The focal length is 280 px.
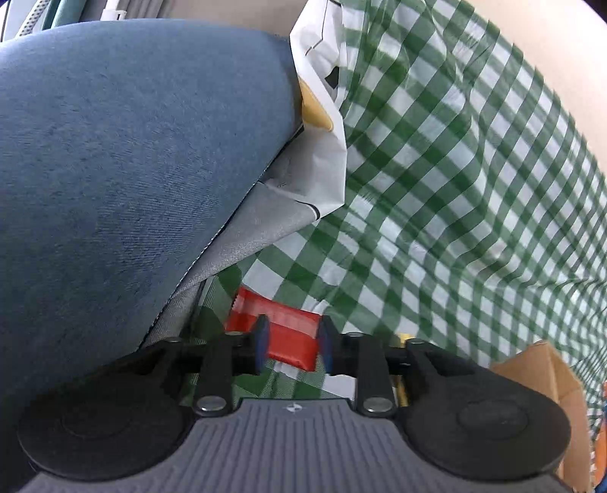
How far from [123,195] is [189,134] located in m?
0.048

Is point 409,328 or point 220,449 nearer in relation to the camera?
point 220,449

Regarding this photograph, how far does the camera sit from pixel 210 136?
13.0 cm

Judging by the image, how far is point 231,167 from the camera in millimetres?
163

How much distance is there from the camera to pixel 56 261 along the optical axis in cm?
5.5

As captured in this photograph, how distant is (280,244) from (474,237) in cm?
33.7

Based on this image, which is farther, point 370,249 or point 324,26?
point 370,249

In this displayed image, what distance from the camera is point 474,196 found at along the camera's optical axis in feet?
1.201

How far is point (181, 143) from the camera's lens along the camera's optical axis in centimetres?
10.8

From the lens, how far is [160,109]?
95 mm

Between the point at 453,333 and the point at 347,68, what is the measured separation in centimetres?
39.5

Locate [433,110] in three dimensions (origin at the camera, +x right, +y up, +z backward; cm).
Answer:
(19.0, 19.9, -32.1)

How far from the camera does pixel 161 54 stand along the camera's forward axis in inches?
4.05

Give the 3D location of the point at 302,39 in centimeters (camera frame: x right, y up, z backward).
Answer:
(0.7, 22.7, -23.5)

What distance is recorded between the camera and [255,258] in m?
0.270

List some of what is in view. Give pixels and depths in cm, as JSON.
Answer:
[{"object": "flat red foil snack packet", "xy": [282, 334], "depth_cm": 22.6}]

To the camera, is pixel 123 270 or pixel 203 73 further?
pixel 203 73

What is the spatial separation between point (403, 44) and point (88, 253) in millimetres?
409
